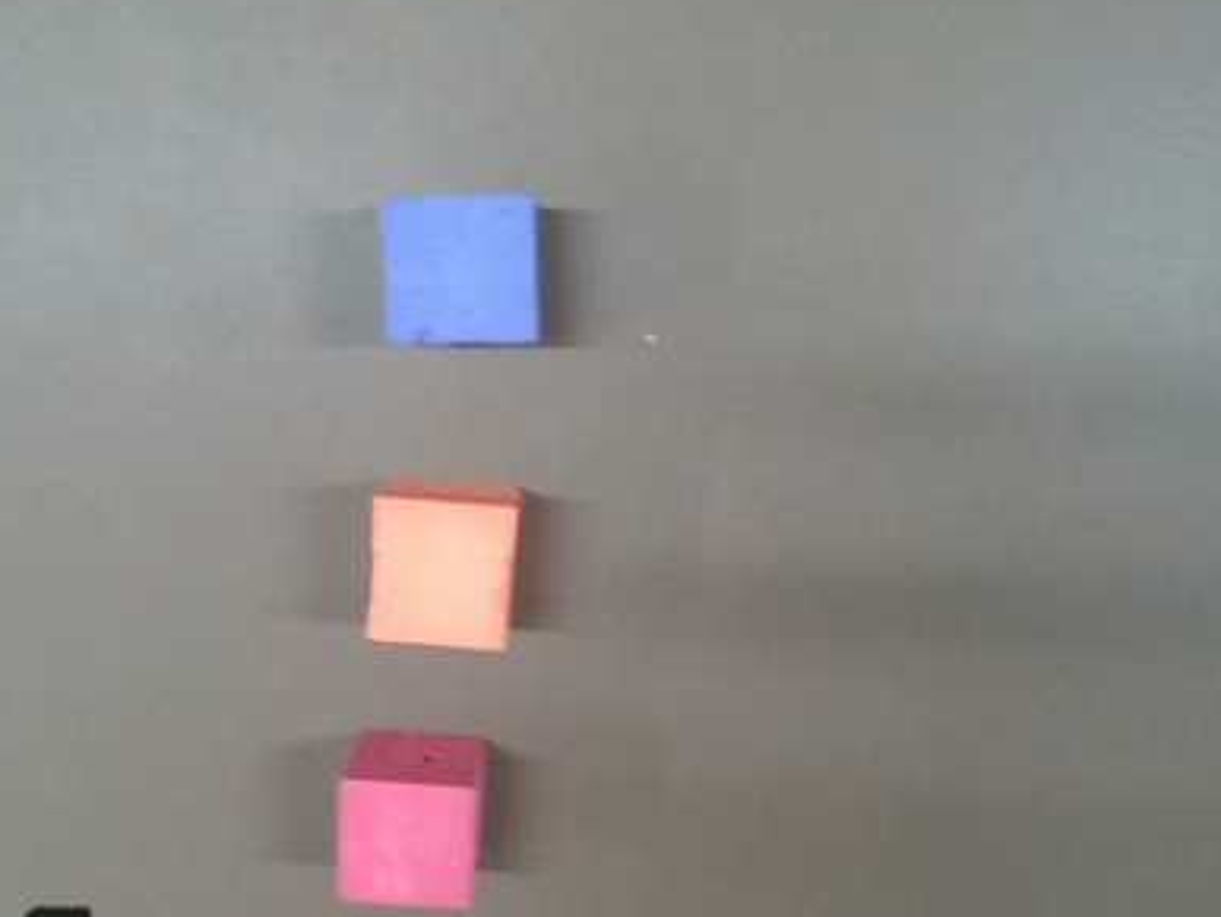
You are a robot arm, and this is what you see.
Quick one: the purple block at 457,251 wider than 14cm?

no

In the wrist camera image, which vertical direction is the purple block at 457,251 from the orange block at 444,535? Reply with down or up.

up

